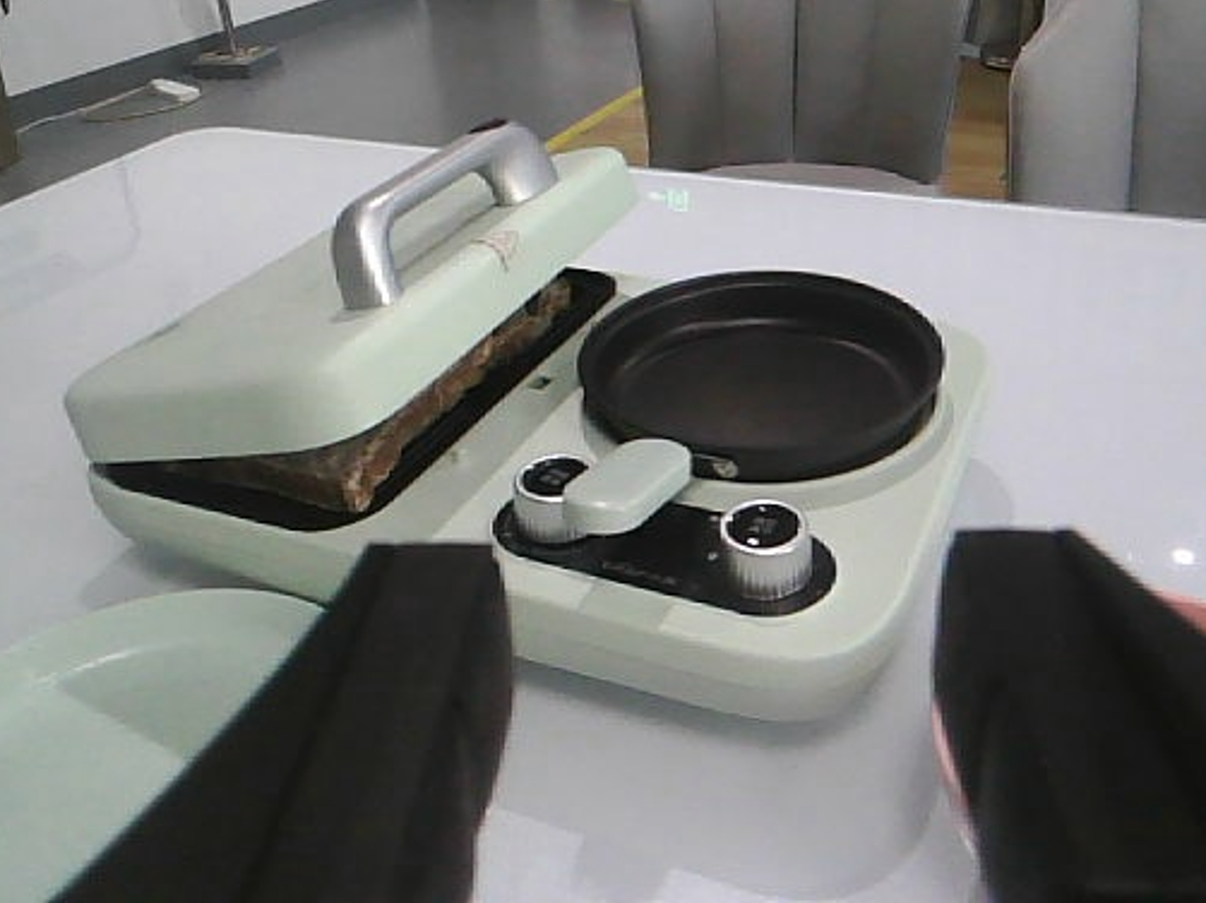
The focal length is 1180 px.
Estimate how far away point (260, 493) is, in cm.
48.0
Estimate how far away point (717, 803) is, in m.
0.408
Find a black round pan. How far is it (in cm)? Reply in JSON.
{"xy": [784, 373], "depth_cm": 55.7}
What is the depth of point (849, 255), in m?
0.813
